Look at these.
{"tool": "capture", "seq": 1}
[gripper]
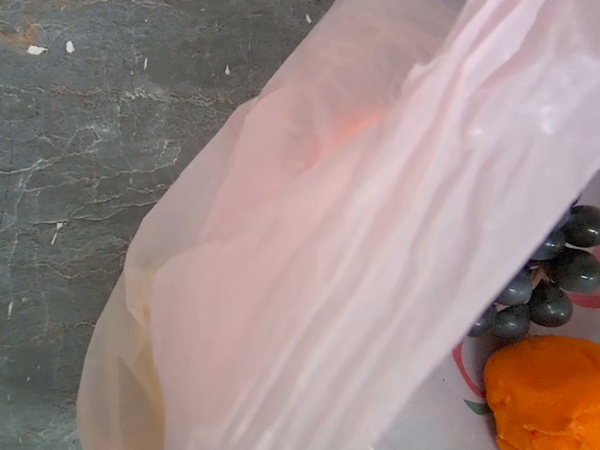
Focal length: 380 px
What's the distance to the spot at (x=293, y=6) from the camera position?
Estimated at 21 centimetres.
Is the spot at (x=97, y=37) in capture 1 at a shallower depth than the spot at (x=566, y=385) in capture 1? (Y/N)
Y
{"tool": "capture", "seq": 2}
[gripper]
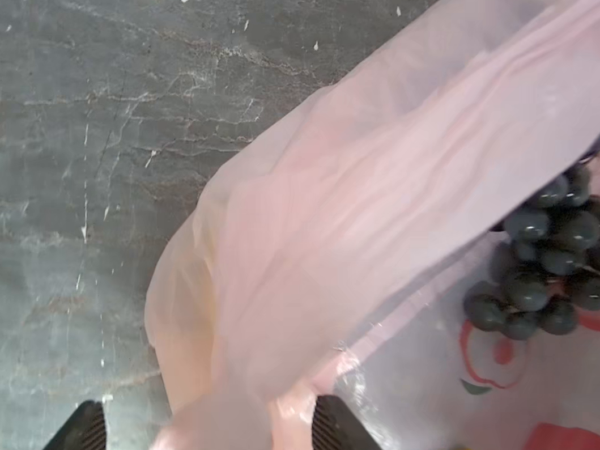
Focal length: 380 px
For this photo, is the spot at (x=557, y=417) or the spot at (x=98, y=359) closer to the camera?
The nearer one is the spot at (x=98, y=359).
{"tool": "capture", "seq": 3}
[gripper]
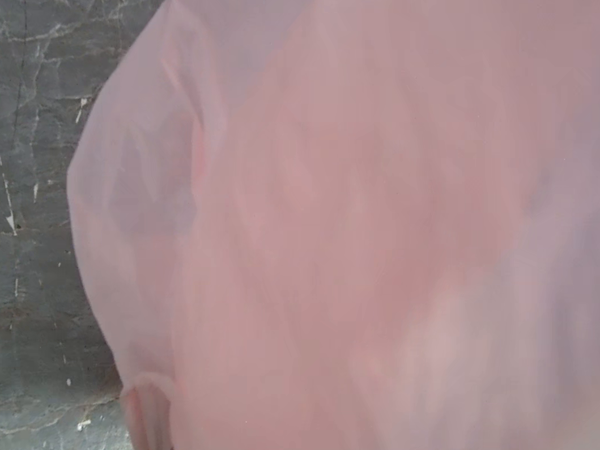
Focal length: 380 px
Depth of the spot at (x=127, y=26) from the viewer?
Roughly 13 centimetres from the viewpoint.
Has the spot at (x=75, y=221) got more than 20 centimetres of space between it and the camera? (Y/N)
N
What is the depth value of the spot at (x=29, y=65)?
11 centimetres, roughly.
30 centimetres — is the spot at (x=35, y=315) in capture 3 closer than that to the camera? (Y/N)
Y
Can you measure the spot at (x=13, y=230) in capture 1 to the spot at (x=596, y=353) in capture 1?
About 24 centimetres.
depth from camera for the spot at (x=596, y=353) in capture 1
That's 19 centimetres.
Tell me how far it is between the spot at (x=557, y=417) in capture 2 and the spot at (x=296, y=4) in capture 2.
About 27 centimetres, straight-line.
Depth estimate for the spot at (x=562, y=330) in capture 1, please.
That's 24 centimetres.
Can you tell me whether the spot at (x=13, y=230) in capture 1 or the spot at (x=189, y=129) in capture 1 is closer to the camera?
The spot at (x=13, y=230) in capture 1, it seems.
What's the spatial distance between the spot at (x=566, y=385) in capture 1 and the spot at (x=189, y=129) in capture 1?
Around 18 centimetres, point to point.
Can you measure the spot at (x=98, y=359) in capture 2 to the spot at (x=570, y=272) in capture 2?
Around 24 centimetres.
